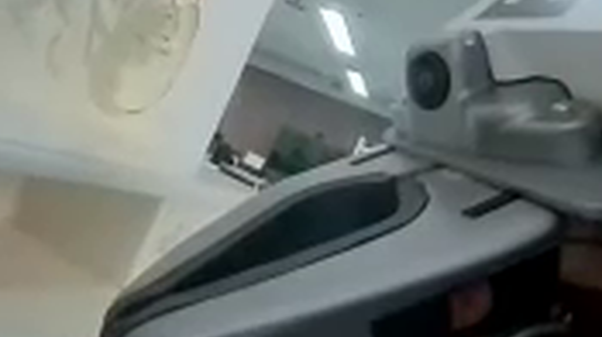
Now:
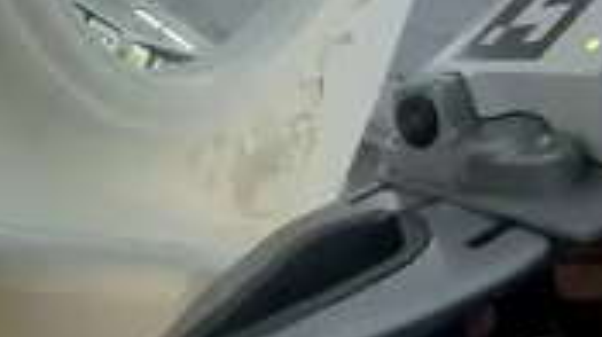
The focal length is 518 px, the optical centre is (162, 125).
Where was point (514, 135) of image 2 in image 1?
moved
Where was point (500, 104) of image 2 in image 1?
moved
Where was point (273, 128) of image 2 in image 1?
out of view
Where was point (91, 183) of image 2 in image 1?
out of view
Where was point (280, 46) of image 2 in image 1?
out of view
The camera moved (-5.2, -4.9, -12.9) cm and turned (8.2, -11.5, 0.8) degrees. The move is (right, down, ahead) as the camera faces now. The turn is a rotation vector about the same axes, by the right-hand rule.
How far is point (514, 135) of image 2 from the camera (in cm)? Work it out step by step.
Same point in image 1: it moved, so can't triangulate
Depth by eye: about 12.9 cm
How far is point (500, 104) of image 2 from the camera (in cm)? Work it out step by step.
Same point in image 1: it moved, so can't triangulate
Depth by eye: about 14.0 cm
